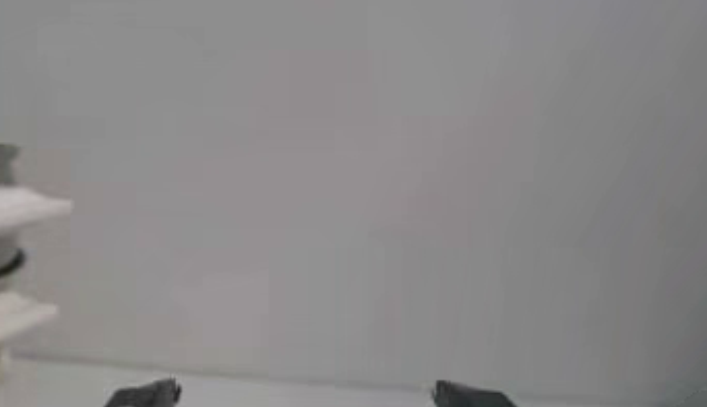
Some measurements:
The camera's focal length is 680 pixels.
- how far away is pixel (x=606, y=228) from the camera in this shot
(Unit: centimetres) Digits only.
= 61.5
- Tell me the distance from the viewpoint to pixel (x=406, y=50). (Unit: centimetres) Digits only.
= 60.4
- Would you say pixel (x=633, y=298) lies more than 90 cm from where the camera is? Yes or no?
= No
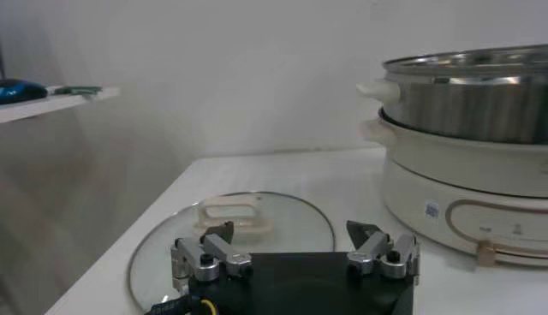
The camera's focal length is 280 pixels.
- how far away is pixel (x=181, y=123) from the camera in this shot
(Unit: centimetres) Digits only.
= 73.6
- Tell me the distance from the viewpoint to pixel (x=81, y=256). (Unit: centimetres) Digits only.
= 93.5
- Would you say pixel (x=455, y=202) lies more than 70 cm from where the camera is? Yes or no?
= No
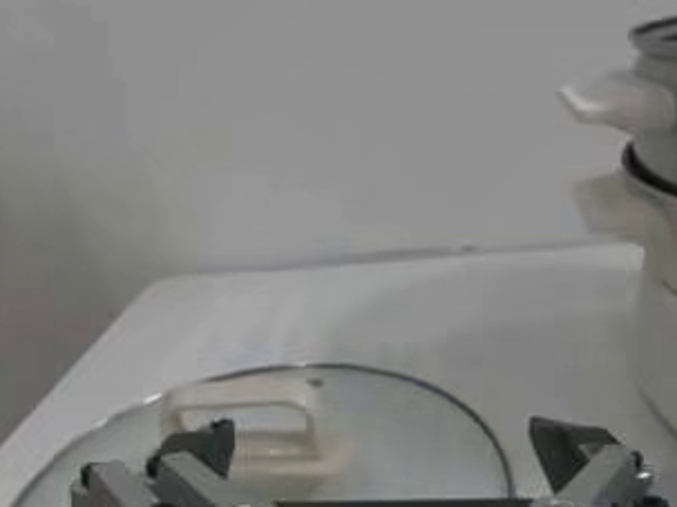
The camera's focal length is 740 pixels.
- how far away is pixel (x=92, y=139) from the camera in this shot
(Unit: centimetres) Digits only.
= 73.7
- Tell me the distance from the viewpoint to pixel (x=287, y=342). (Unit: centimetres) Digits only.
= 59.5
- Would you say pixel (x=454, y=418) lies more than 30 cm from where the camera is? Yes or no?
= Yes
